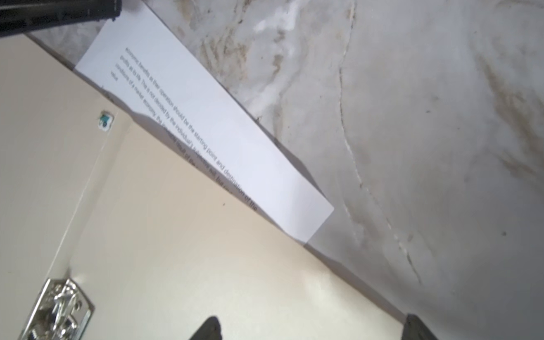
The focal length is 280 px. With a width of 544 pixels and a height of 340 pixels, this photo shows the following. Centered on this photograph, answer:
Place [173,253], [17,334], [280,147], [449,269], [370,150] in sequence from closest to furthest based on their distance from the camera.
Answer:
[449,269] < [370,150] < [280,147] < [173,253] < [17,334]

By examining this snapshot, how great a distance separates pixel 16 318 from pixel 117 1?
0.223 metres

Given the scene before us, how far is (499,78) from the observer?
0.103 metres

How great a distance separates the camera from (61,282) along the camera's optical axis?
0.208 meters

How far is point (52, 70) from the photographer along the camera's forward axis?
241 mm

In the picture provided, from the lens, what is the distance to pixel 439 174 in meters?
0.110

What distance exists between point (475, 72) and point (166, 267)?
18.4 cm

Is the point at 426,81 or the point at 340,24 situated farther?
the point at 340,24

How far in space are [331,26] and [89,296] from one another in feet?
0.703

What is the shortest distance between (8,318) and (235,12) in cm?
26.3

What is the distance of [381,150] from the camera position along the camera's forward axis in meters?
0.123

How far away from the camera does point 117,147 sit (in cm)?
19.8

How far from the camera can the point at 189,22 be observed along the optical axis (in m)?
0.186

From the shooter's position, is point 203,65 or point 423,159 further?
point 203,65

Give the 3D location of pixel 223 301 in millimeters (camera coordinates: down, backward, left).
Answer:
(65, -151, 24)

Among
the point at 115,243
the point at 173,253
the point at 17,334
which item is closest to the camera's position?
the point at 173,253

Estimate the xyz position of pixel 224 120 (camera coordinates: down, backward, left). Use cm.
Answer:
(-2.6, -16.4, 2.5)

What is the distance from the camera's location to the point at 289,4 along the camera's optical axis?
0.154 m

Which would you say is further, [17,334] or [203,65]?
[17,334]

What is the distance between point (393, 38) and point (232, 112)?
0.300 ft

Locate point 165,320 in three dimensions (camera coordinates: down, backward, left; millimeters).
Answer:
(80, -168, 58)

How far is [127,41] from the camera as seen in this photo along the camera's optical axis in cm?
20.9

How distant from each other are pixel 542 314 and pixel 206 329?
0.393ft
